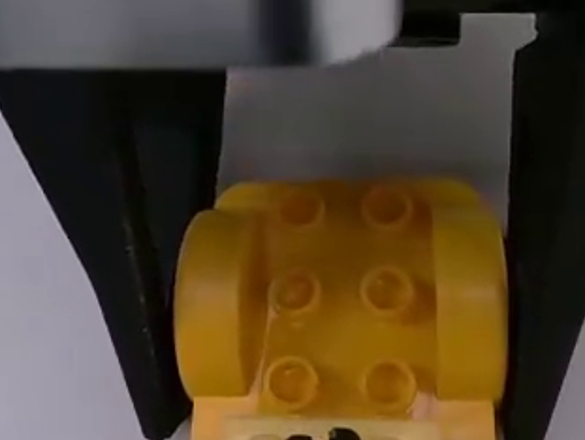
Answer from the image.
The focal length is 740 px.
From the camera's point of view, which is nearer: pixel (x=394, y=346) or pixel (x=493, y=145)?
It looks like pixel (x=394, y=346) is nearer.

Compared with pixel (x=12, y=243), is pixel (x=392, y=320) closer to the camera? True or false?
True.

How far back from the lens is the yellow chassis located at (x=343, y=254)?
Roughly 12.2 cm from the viewpoint.

